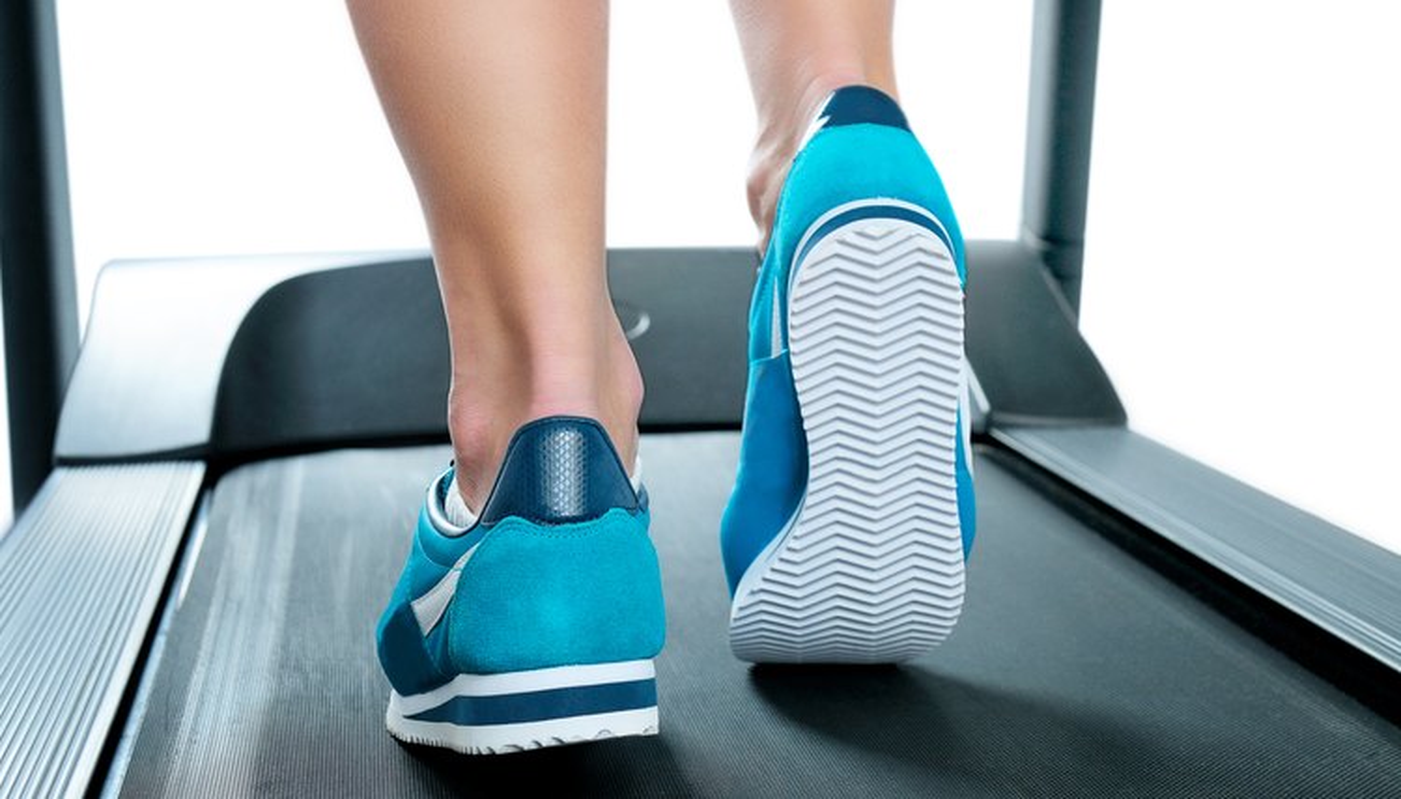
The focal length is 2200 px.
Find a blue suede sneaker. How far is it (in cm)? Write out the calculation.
Position in the image: (856, 406)
Endpoints: (839, 658), (873, 92)
Size in pixels = √((873 − 839)² + (658 − 92)²) = 567 px
Real size ≈ 23.0 cm
Depth = focal length × real size ÷ size in pixels = 2200 × 23.0 ÷ 567 = 89.2 cm
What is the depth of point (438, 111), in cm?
77.2
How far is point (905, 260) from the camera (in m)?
0.883
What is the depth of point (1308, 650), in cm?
103.5
